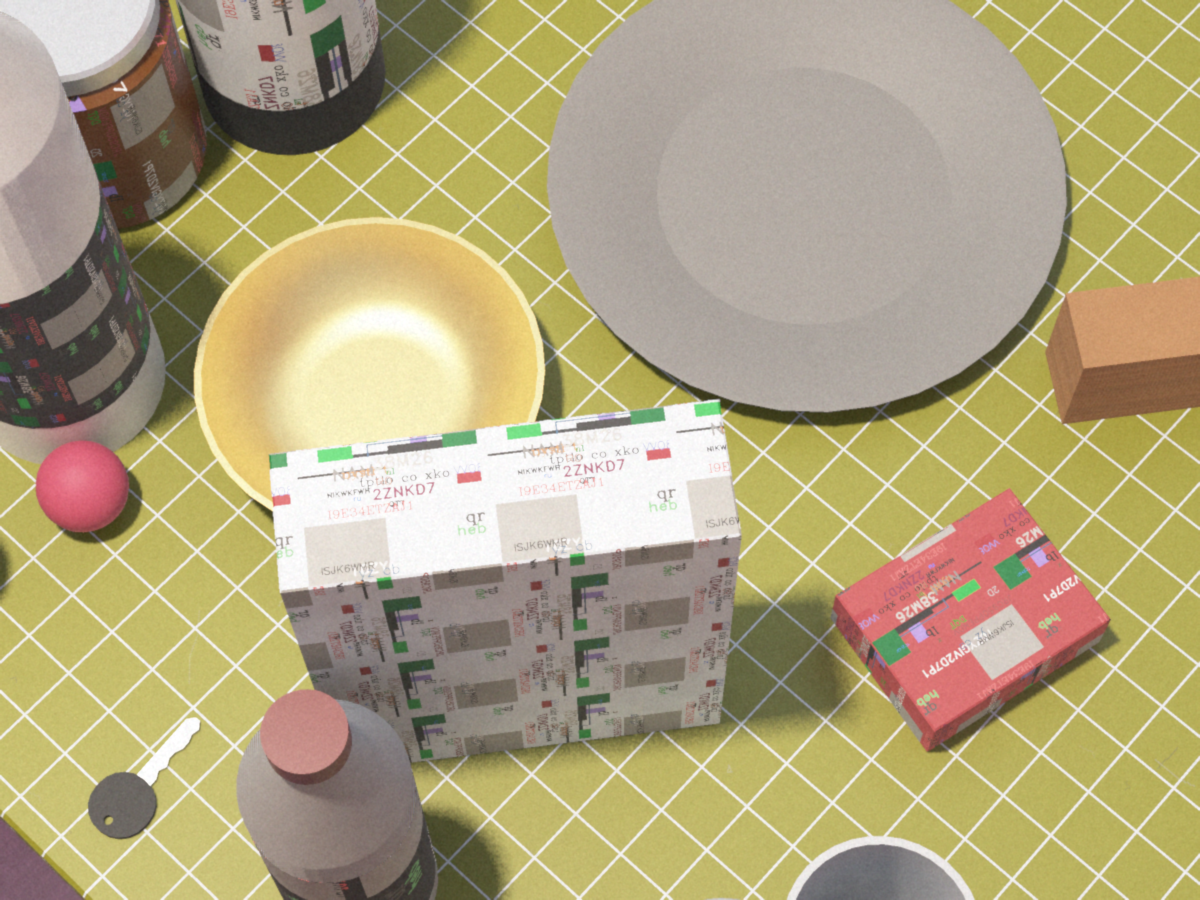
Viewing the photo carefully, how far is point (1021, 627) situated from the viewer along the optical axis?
40.98 inches

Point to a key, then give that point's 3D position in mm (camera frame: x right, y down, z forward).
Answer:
(134,790), at (-195, 143, 1043)

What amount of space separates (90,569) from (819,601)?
31.8 centimetres

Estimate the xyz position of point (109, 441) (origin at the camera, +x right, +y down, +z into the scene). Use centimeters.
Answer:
(-21.7, -0.4, 110.0)

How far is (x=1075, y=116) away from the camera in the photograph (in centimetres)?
117.6

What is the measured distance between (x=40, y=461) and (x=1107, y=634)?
1.554ft

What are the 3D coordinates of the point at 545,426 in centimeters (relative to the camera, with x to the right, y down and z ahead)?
(-1.9, -0.8, 87.8)

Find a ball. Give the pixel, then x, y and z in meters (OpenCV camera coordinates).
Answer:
(82, 486), at (-0.221, 0.016, 1.061)

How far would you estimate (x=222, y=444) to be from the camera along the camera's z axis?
3.528ft

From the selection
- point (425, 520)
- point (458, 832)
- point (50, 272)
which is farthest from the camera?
point (458, 832)

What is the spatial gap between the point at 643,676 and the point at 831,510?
152mm

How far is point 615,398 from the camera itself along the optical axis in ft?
3.669

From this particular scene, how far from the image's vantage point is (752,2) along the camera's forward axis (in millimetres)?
1186

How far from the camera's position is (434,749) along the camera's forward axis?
3.402 feet

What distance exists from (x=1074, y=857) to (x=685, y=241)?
32.9 centimetres

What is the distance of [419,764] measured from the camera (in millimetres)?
1050

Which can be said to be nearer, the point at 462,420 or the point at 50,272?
the point at 50,272

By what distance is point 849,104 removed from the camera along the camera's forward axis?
117.5 centimetres

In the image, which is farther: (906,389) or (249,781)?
(906,389)
